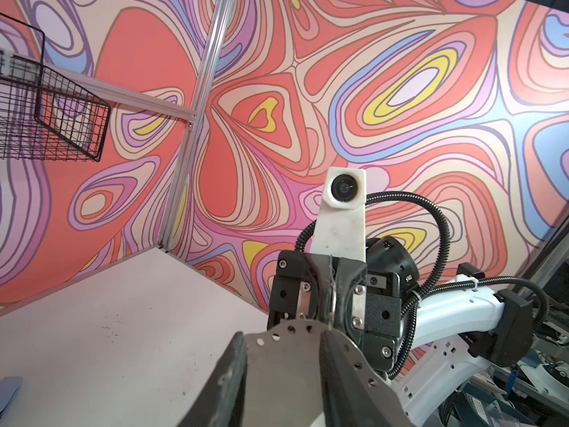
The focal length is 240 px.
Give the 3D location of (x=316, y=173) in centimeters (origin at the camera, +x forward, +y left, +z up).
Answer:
(70.0, -9.5, 10.9)

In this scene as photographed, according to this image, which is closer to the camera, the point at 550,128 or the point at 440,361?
the point at 440,361

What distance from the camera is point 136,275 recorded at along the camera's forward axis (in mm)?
699

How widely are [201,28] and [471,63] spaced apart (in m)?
0.698

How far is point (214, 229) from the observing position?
2.772ft

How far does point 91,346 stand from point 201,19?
795 millimetres

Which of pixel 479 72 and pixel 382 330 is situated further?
pixel 479 72

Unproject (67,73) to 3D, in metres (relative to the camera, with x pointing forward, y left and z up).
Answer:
(0.414, 0.383, 0.231)

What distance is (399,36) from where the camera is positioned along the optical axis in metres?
0.578

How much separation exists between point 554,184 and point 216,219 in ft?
2.993

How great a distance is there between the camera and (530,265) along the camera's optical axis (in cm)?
59.7

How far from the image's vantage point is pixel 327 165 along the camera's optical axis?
26.97 inches

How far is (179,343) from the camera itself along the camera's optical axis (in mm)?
569

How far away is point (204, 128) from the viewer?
0.783m

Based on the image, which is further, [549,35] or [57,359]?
[549,35]

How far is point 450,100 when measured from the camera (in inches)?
22.69

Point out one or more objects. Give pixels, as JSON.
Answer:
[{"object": "flat dark-brown oval key ring", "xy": [283, 365]}]

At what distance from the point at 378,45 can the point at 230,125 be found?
45.9cm
